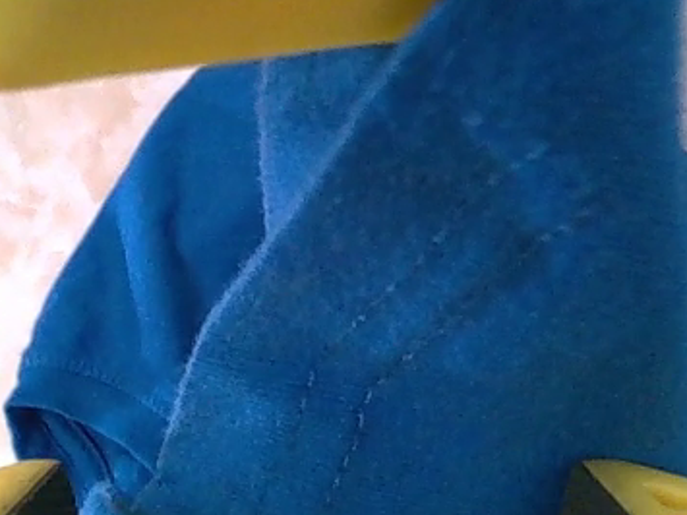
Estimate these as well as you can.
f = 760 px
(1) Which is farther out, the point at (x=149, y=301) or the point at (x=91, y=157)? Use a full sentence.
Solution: Of the point at (x=149, y=301) and the point at (x=91, y=157), the camera is farther from the point at (x=91, y=157).
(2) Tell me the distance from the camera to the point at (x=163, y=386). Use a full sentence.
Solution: The range from the camera to the point at (x=163, y=386) is 267 mm.
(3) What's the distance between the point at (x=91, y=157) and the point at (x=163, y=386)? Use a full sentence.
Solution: As the crow flies, the point at (x=91, y=157) to the point at (x=163, y=386) is 115 mm.
